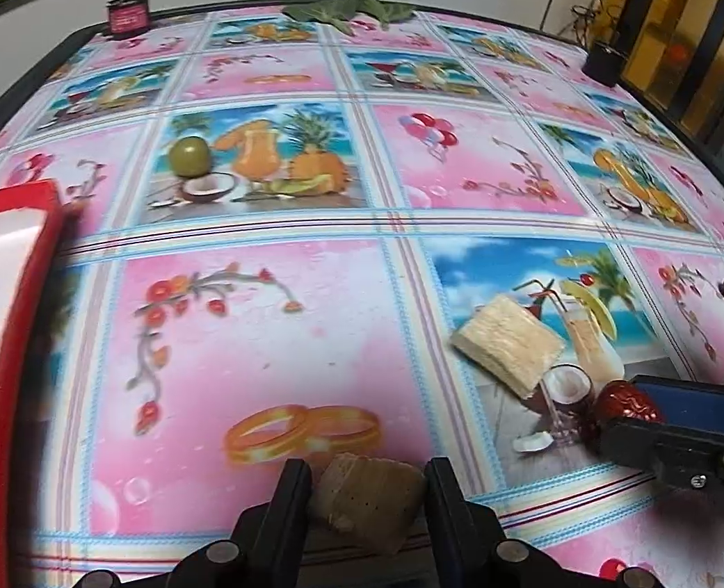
Q1. distance camera the sugarcane chunk at pixel (365, 501)
(A) 98 millimetres
(B) 151 millimetres
A1. (A)

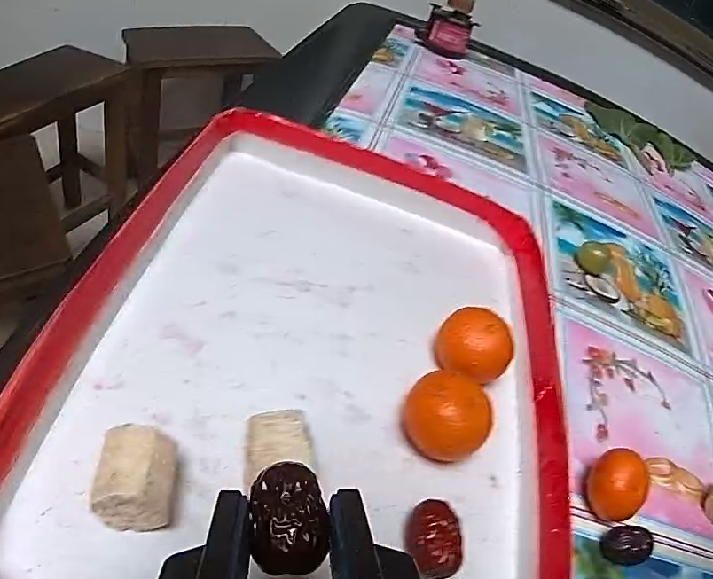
Q2. distance camera the point at (481, 107)
(A) 564 millimetres
(B) 819 millimetres
A2. (A)

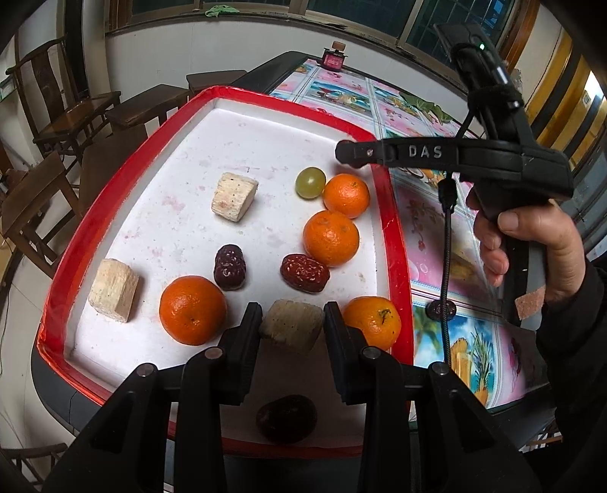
Q3. distance camera the pale sugarcane chunk at pixel (291, 325)
(A) 105 millimetres
(B) 194 millimetres
(C) 659 millimetres
(D) 357 millimetres
A3. (A)

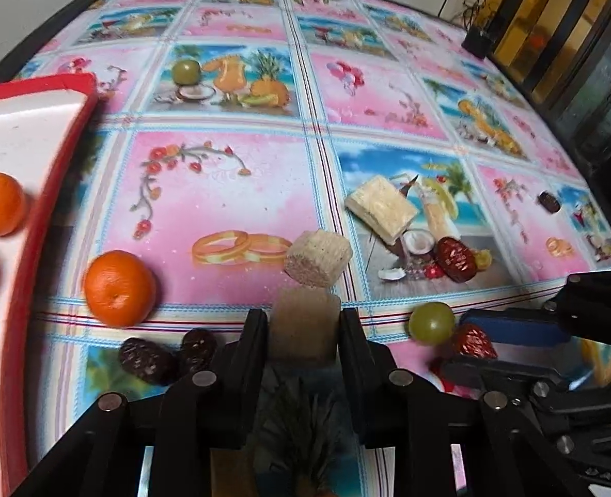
Q4. distance camera the pale sugarcane chunk at pixel (303, 324)
(A) 442 millimetres
(B) 224 millimetres
(C) 114 millimetres
A4. (C)

